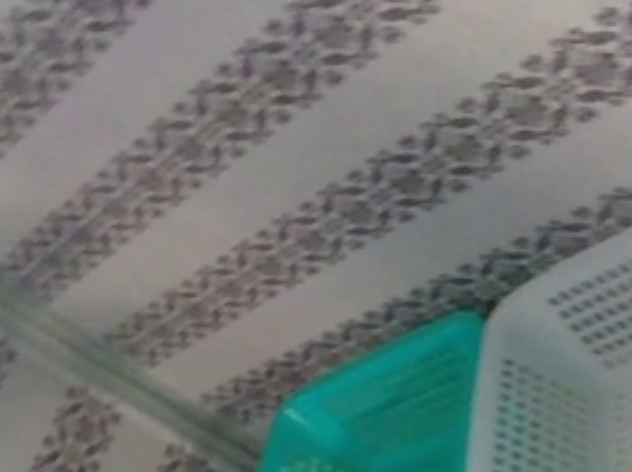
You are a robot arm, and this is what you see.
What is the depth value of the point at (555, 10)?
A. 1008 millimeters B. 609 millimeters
B
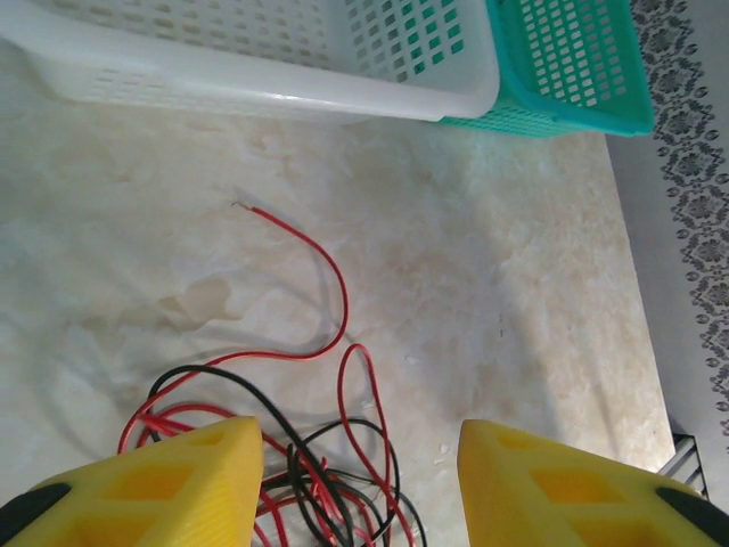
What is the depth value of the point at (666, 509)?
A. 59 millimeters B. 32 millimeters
A
